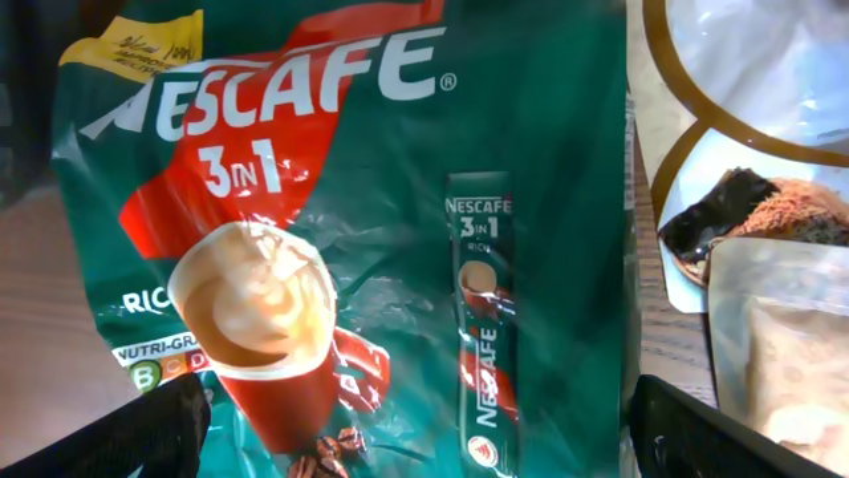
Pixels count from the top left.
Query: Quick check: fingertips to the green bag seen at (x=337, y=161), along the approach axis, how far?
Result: About 3.4 centimeters.
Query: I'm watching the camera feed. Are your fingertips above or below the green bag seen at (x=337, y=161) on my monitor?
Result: Below.
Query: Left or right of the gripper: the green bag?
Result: Left.
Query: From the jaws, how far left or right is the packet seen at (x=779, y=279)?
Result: 10.2 centimeters right.
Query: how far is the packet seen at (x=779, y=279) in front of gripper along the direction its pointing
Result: About 3.4 centimeters.
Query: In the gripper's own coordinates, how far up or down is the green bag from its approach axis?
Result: 4.4 centimeters up.
